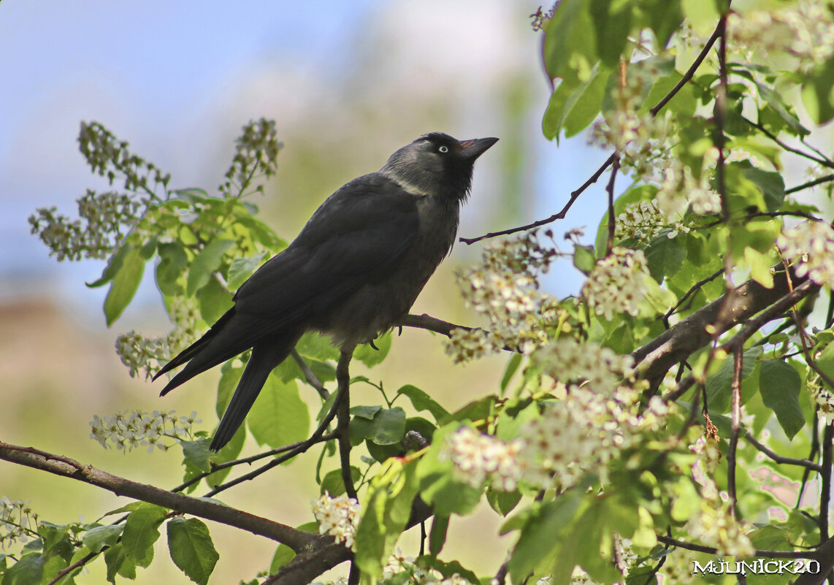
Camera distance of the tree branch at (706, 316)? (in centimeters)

I'd estimate 81.5 centimeters.

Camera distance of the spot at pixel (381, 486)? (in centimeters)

I'd estimate 68.8 centimeters.

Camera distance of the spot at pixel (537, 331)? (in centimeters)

I'd estimate 66.2 centimeters.

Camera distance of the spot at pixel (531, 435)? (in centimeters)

I'd estimate 59.8 centimeters.

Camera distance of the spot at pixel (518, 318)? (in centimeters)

I'd estimate 66.5 centimeters.

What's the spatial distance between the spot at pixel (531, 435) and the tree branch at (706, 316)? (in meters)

I get 0.268 meters.

